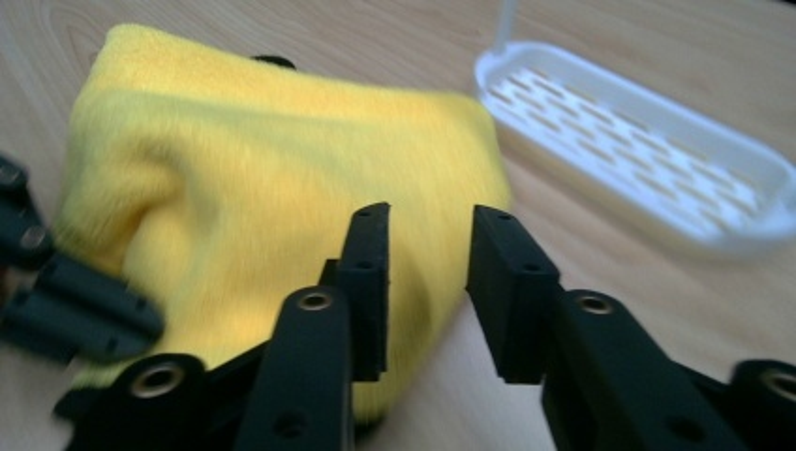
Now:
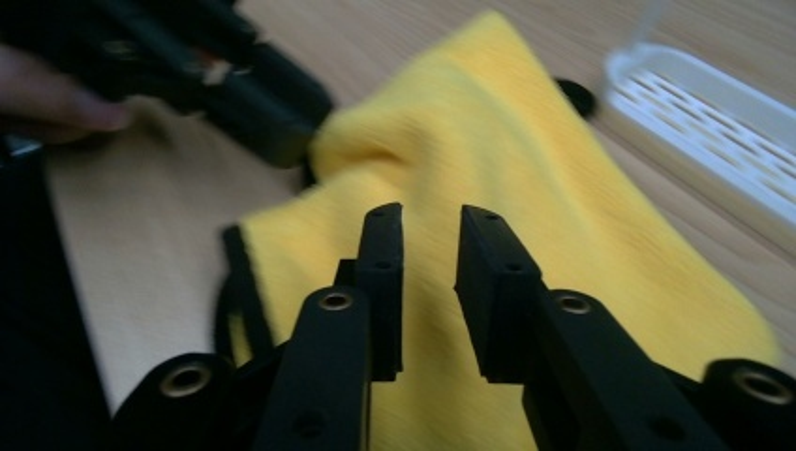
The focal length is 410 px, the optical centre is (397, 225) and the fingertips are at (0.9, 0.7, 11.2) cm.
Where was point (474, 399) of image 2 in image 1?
out of view
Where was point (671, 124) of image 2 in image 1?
[545, 124]
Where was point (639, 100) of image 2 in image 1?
[513, 101]
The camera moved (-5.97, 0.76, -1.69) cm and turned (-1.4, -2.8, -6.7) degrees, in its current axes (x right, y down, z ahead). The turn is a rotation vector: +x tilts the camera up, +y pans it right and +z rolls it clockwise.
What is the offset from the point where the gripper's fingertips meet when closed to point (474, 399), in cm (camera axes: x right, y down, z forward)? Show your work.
Same point in image 1: out of view, so can't triangulate
Depth ≈ 12.2 cm
Right of the camera = (x − centre x) × depth / focal length = (474 − 397) × 12.2 / 410 = 2.3 cm
Down from the camera = (y − centre y) × depth / focal length = (399 − 225) × 12.2 / 410 = 5.2 cm
From the fingertips = (right, down, depth) − fingertips = (2.3, 5.2, 12.2) − (0.9, 0.7, 11.2) = (1.4, 4.5, 1.0) cm
Would the fingertips close on that exact spot? no
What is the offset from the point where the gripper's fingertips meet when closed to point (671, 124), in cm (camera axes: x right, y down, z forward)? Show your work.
Same point in image 1: (545, 124)
Lens distortion: small
With the camera's turn undone = (545, 124) rotated by (1.4, 2.8, 6.7) degrees = (581, 131)
Disparity in x = 581 − 671 = -90 px
Pixels from centre = 581 − 397 = 184 px
Depth = (focal length × move right − pixels from centre × move ahead) / disparity = (410 × (-5.97) − 184 × (-1.69)) / (-90) = (-2447.7 − (-310.96)) / (-90) = -2136.74 / (-90) = 23.7 cm
Right of the camera ≈ 16.0 cm
Down from the camera ≈ -5.9 cm
From the fingertips = (right, down, depth) − fingertips = (16.0, -5.9, 23.7) − (0.9, 0.7, 11.2) = (15.1, -6.6, 12.5) cm
Would the fingertips close on that exact spot? no
